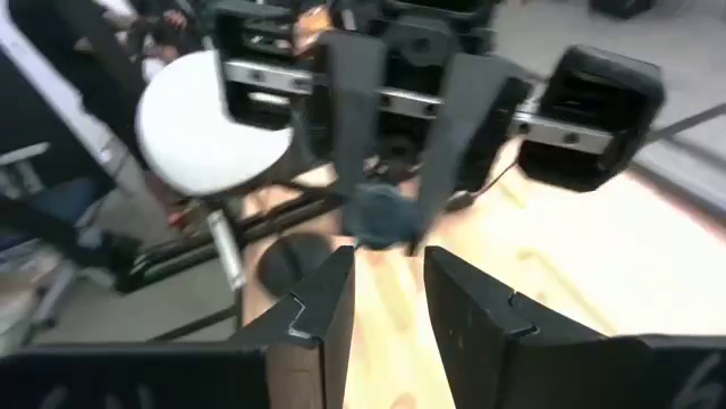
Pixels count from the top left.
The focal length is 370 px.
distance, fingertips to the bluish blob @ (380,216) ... 1.6 cm
